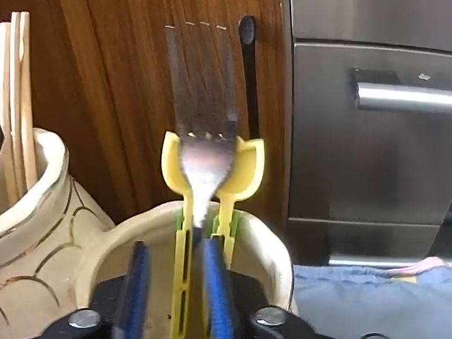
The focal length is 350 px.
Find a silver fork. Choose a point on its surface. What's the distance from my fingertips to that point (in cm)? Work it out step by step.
Where the fingertips would meet: pixel (182, 261), depth ≈ 12.9 cm
Silver fork: pixel (202, 72), depth ≈ 13.6 cm
Forward = object depth − fingertip depth = 13.6 − 12.9 = 0.7 cm
Right of the fingertips ≈ 0.8 cm
Down from the fingertips ≈ -7.3 cm
Straight-line distance = √(forward² + right² + down²) = √(0.7² + 0.8² + (-7.3)²) = 7.4 cm
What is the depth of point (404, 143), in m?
0.297
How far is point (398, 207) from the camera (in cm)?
34.2
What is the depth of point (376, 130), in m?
0.300
